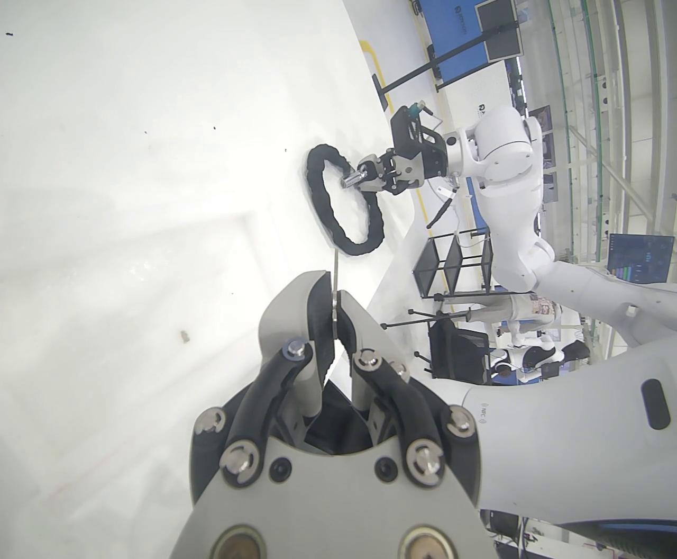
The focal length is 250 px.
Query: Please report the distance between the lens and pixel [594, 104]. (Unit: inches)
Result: 147.9 in
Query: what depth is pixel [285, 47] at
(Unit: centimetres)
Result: 37.1 cm
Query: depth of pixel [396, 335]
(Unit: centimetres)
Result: 226.6 cm
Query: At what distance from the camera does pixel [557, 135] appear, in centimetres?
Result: 428.8 cm
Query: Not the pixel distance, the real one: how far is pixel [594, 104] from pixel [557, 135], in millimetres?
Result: 699 mm
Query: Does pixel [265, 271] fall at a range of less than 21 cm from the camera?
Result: no
